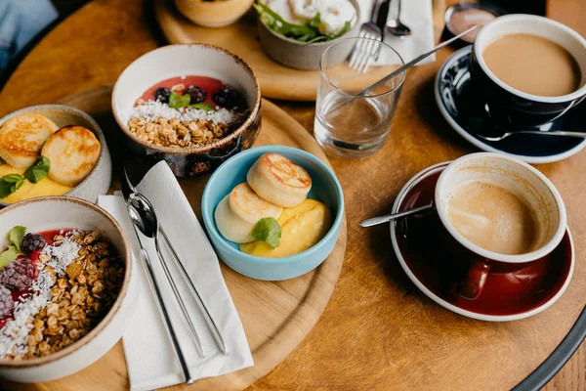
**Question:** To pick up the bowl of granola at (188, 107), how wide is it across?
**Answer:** About 13.8 cm.

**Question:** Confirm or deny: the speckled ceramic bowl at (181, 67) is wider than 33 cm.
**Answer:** nope

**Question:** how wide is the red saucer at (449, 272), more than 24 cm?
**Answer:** nope

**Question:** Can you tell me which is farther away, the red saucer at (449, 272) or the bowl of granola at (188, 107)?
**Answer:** The bowl of granola, it's more distant.

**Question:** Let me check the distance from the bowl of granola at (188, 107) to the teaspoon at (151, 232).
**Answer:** Looks like 13.9 cm.

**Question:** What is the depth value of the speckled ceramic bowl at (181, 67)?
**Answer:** I'd estimate 78.0 cm.

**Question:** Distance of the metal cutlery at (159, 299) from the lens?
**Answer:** Maybe 63.4 cm.

